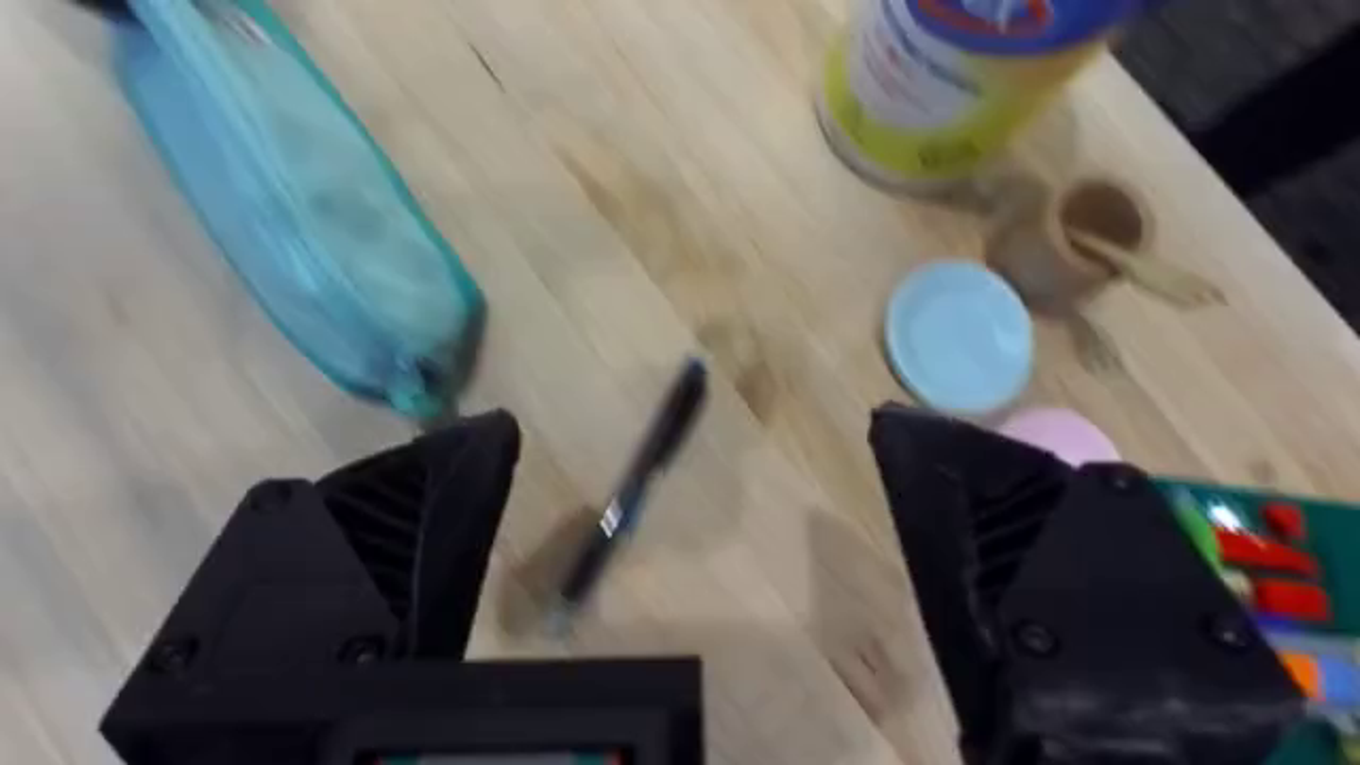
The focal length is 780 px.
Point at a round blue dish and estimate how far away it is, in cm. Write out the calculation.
Position in the image: (957, 328)
Opposite edges: (885, 338), (1031, 338)
Span in the image = 1031 − 885 = 146 px
Real span ≈ 7.8 cm
Distance = focal length × real span / span in the image = 780 × 7.8 / 146 = 41.7 cm
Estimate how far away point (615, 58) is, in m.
0.422
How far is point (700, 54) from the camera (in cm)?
43.0
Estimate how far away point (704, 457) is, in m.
0.377
